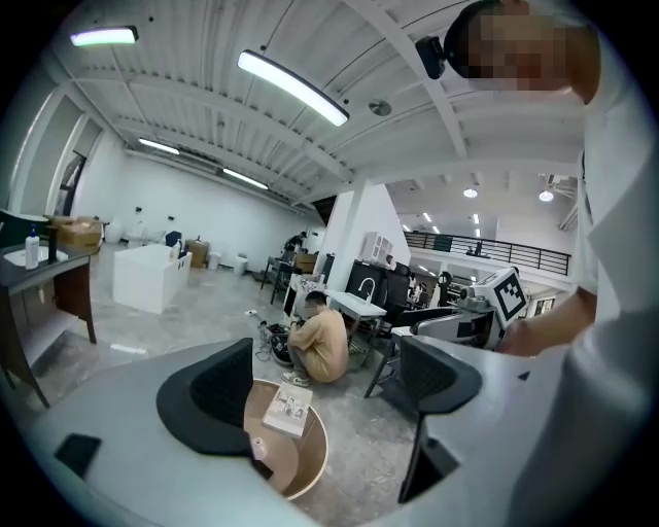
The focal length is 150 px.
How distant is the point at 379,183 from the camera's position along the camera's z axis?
240.0cm

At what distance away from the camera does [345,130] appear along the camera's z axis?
173.1cm

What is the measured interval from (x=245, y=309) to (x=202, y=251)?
8.871 ft

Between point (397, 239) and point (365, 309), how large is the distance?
380.3 centimetres

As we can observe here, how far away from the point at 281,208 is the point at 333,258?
3.486 metres

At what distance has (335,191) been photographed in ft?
10.625

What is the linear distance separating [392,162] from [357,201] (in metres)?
0.831

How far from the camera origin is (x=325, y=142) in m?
2.094

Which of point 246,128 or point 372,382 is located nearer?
point 372,382

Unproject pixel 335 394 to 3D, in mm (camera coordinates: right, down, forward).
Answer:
(47, 1247, 1205)

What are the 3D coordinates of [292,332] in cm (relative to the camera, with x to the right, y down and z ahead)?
(-33.6, 63.4, 131.1)

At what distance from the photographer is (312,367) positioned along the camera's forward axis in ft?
3.803

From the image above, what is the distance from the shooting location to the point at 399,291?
83.65 inches

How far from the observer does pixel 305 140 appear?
2.103m

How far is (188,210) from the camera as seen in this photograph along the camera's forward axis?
358.4cm

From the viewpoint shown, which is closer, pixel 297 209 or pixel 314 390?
pixel 314 390

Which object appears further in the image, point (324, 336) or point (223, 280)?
point (223, 280)

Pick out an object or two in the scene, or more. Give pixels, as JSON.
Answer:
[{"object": "container", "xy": [258, 446]}]
